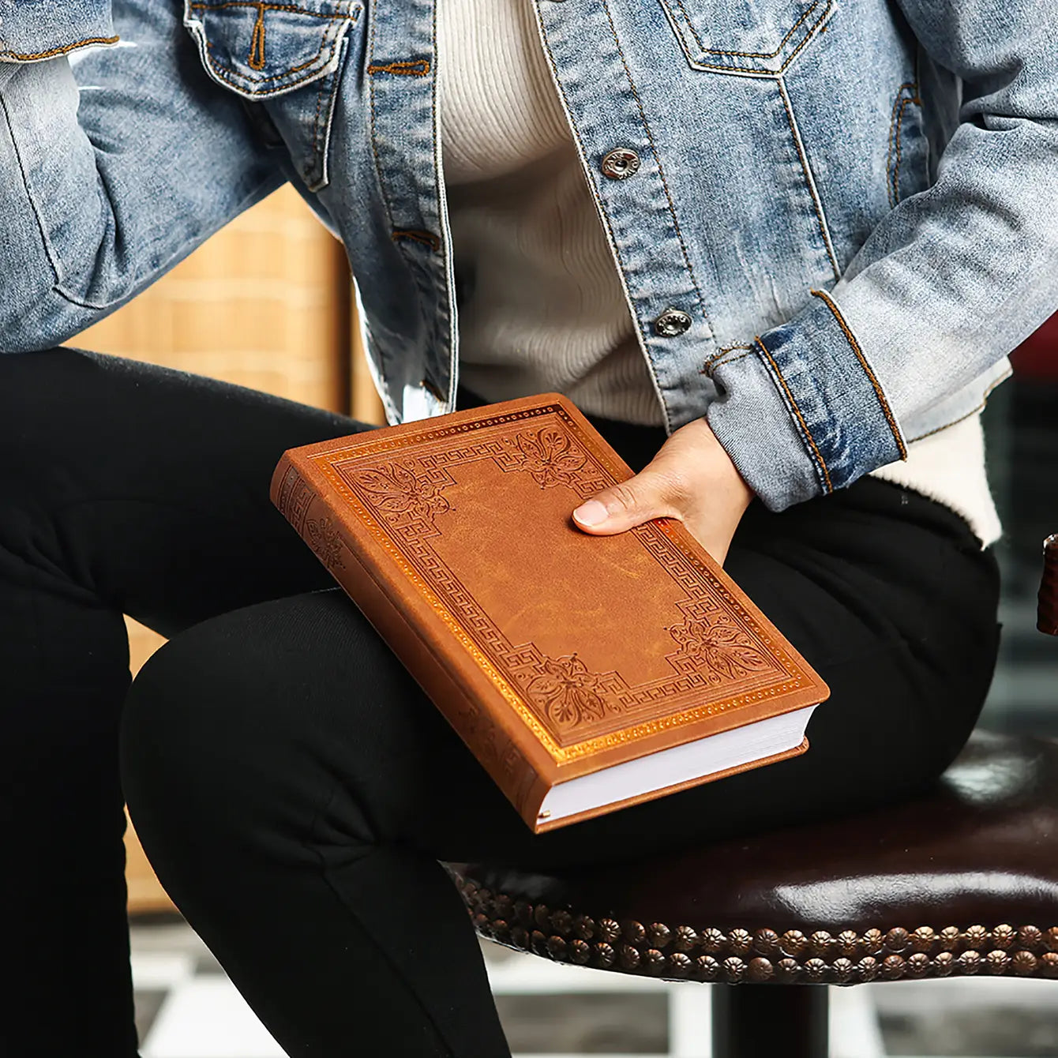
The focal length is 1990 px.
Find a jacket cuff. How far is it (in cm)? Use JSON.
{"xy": [803, 410], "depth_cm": 99.5}
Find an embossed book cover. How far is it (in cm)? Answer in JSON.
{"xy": [547, 609], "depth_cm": 90.3}
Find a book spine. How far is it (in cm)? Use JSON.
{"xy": [404, 637], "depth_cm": 90.0}
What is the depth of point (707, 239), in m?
1.061
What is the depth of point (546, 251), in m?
1.129
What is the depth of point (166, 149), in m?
1.173
